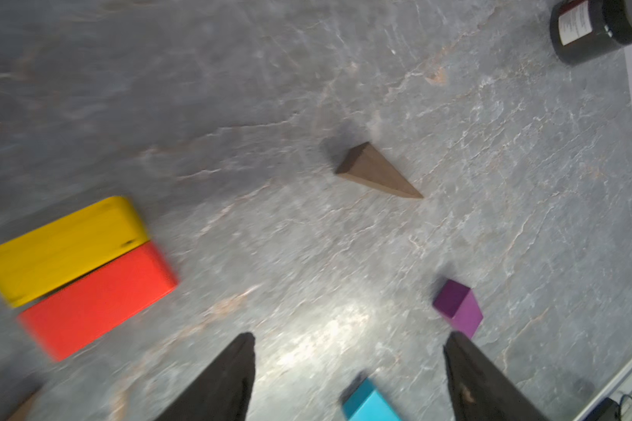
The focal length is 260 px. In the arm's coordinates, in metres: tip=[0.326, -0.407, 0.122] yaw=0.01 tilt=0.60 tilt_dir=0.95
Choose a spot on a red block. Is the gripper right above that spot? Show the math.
Red block: pixel (82, 311)
Where the gripper would land: (294, 276)
Gap right in the picture: about -0.114 m
Gap up in the picture: about -0.003 m
Picture right, in the arm's axes = (cos(yaw), sin(yaw)) = (cos(0.01), sin(0.01)) = (1.000, 0.010)
Picture up, in the arm's axes = (-sin(yaw), cos(yaw)) = (-0.010, 1.000)
Move = gap right * picture right + gap up * picture up = -0.114 * (1.000, 0.010) + (-0.003) * (-0.010, 1.000) = (-0.114, -0.004) m
New position = tip + move = (0.326, -0.407) + (-0.114, -0.004) = (0.212, -0.411) m
Distance to move = sqrt((-0.114)^2 + (-0.004)^2) = 0.114 m
Lined up (within 0.02 m)? 0.114 >= 0.02, so no
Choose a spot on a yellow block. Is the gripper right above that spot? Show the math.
Yellow block: pixel (41, 260)
Where the gripper would land: (294, 276)
Gap right in the picture: about -0.130 m
Gap up in the picture: about 0.023 m
Picture right, in the arm's axes = (cos(yaw), sin(yaw)) = (cos(0.01), sin(0.01)) = (1.000, 0.010)
Picture up, in the arm's axes = (-sin(yaw), cos(yaw)) = (-0.010, 1.000)
Move = gap right * picture right + gap up * picture up = -0.130 * (1.000, 0.010) + 0.023 * (-0.010, 1.000) = (-0.130, 0.022) m
New position = tip + move = (0.326, -0.407) + (-0.130, 0.022) = (0.196, -0.385) m
Distance to move = sqrt((-0.130)^2 + 0.022^2) = 0.132 m
Lined up (within 0.02 m)? 0.132 >= 0.02, so no
